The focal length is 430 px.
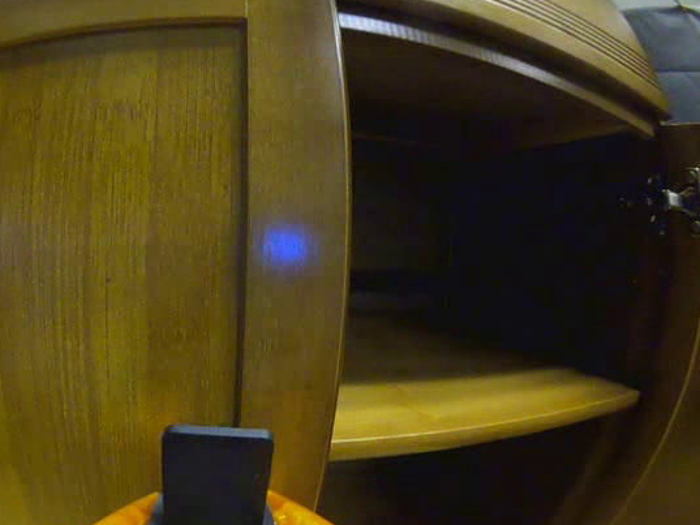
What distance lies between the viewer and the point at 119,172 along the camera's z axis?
0.396ft

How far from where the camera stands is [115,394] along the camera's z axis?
12.5 centimetres

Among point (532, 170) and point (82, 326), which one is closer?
point (82, 326)

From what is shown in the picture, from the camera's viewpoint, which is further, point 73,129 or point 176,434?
point 73,129

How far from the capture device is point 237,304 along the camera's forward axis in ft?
0.450

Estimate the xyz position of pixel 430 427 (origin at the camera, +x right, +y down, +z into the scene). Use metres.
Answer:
(0.049, 0.097, 0.207)

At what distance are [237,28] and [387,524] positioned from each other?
0.569 metres

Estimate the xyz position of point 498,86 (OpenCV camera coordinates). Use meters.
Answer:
(0.105, -0.125, 0.236)

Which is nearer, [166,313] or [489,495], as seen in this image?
[166,313]

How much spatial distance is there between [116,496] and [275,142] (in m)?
0.171

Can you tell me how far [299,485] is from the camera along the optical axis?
145 millimetres

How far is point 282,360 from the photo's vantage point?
141mm

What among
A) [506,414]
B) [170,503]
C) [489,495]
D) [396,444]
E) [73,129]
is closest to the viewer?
[170,503]

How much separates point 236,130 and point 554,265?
1.141ft

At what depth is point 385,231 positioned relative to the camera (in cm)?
56.9

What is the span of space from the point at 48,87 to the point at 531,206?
425mm

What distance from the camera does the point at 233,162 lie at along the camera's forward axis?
5.24 inches

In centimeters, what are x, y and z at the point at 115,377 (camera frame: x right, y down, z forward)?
(-8.1, 4.7, 12.5)

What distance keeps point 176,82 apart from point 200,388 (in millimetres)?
125

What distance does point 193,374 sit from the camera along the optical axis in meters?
0.135

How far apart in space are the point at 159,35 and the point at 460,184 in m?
0.478

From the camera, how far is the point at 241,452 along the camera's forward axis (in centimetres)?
9.8

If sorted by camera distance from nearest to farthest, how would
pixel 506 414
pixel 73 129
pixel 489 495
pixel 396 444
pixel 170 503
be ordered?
pixel 170 503, pixel 73 129, pixel 396 444, pixel 506 414, pixel 489 495
